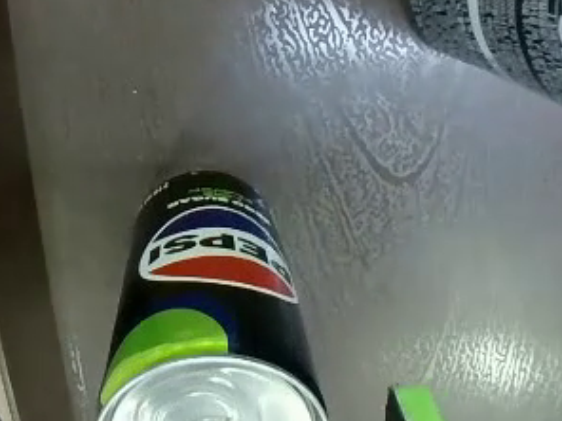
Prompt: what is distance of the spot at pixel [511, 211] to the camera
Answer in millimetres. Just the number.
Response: 269

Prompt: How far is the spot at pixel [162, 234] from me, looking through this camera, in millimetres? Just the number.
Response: 193

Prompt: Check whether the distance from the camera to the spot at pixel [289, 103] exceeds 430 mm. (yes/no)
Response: No.

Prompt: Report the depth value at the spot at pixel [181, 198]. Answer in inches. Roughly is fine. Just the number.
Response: 8

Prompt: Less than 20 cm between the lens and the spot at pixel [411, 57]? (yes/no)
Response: No.

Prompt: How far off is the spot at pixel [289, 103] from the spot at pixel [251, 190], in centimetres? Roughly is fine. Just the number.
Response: 3

